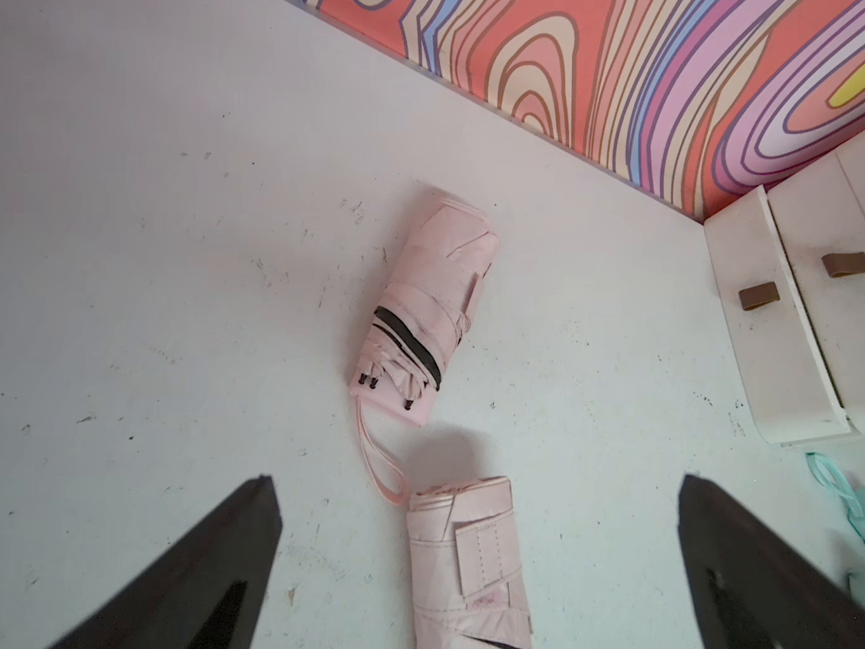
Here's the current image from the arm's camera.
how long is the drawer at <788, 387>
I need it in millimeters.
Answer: Somewhere around 258 millimeters.
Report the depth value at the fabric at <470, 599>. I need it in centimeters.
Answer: Roughly 21.8 centimeters.
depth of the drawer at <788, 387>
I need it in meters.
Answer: The camera is 0.426 meters from the drawer at <788, 387>.
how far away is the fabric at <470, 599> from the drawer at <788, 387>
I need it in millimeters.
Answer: My estimate is 380 millimeters.
